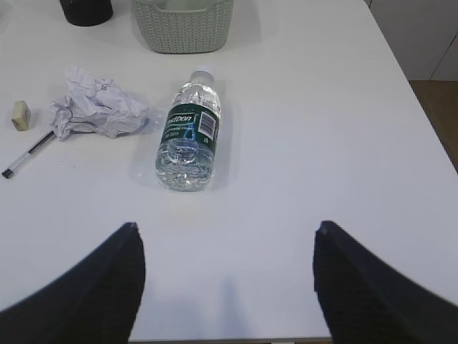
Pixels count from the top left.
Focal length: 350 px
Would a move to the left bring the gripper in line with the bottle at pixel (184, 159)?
yes

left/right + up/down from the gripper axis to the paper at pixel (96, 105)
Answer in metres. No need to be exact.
left: 0.15 metres and down: 0.04 metres

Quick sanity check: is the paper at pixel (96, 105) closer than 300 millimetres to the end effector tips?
no

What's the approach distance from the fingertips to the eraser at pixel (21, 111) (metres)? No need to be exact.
0.33 metres

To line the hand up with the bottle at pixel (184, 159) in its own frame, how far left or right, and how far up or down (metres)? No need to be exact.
left: 0.04 metres and down: 0.08 metres

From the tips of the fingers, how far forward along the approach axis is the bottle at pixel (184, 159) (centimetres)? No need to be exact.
23 centimetres

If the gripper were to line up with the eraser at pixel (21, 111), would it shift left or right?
left

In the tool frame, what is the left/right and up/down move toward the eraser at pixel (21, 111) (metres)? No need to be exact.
left: 0.25 metres and down: 0.05 metres

